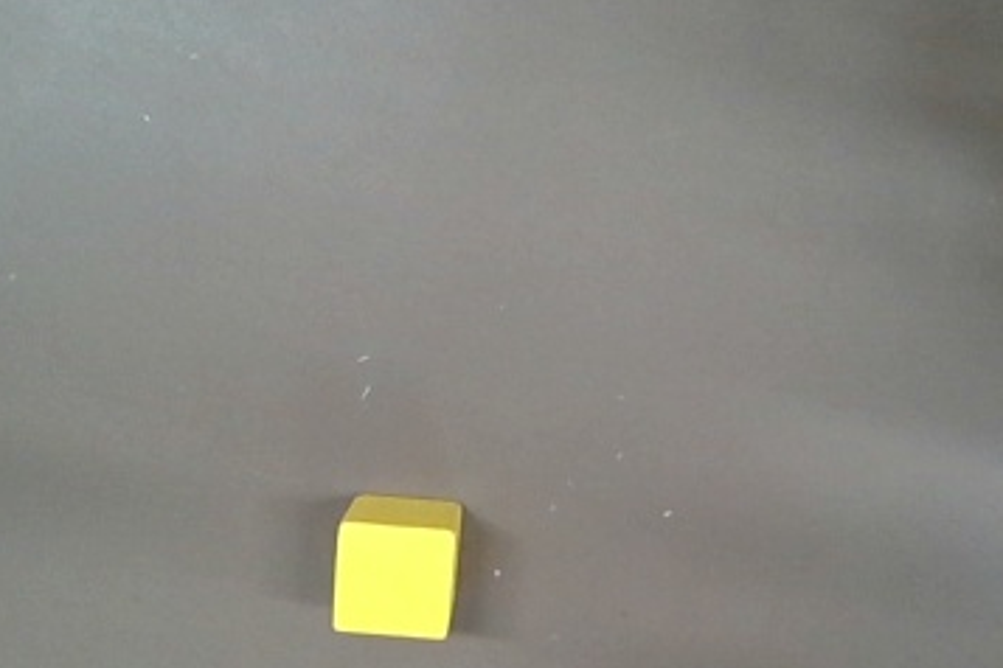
- Measure the width of the yellow block at [394, 543] from the image. Give it in meters. No need to be exact.
- 0.05 meters
- how far away is the yellow block at [394, 543] from the camera in this shot
Give it in meters. No need to be exact.
- 0.46 meters
